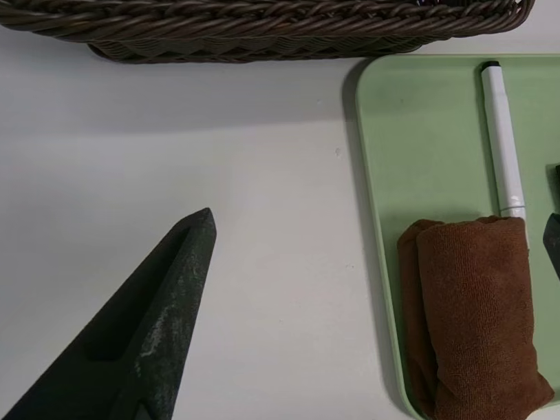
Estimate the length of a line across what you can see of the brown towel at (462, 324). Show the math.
Real size ≈ 8.0 cm
Edges: (406, 334), (532, 312)
Size in the image = √((532 − 406)² + (334 − 312)²) = 128 px
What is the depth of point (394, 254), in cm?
31.3
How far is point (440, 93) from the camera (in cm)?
34.2
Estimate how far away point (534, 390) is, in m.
0.268
